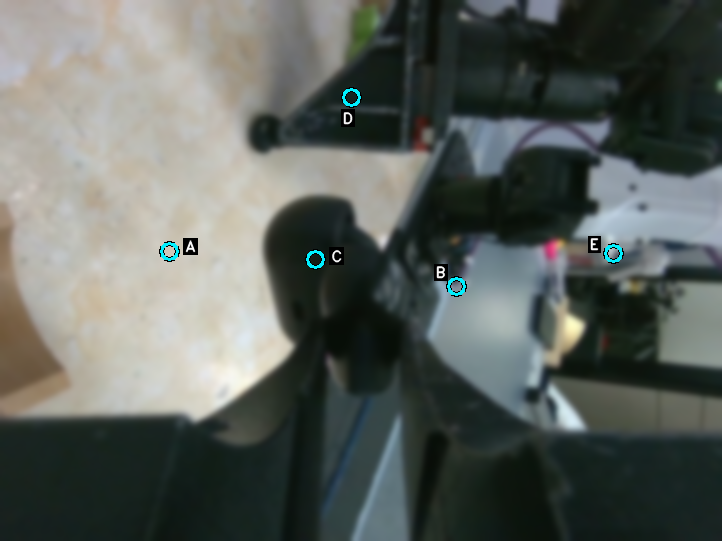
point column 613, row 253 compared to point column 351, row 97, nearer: point column 351, row 97
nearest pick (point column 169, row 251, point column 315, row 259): point column 315, row 259
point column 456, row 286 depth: 58 cm
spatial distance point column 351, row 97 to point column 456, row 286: 34 cm
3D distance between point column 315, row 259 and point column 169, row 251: 16 cm
